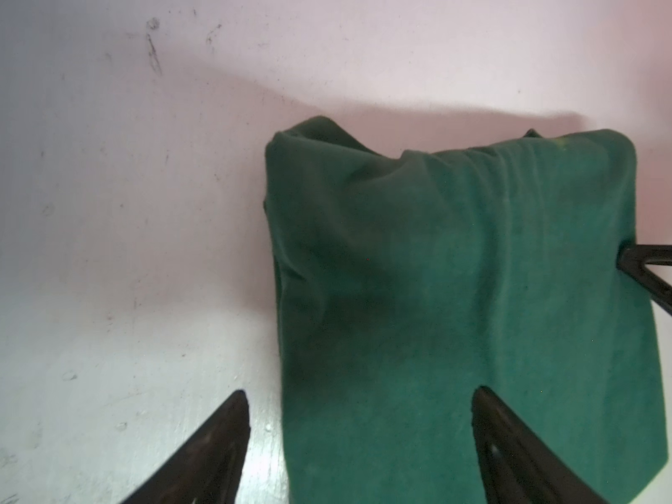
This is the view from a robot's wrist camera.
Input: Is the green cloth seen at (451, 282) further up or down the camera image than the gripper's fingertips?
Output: up
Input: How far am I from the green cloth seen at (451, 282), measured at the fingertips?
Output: around 7.5 centimeters
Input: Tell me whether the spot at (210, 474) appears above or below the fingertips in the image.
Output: below
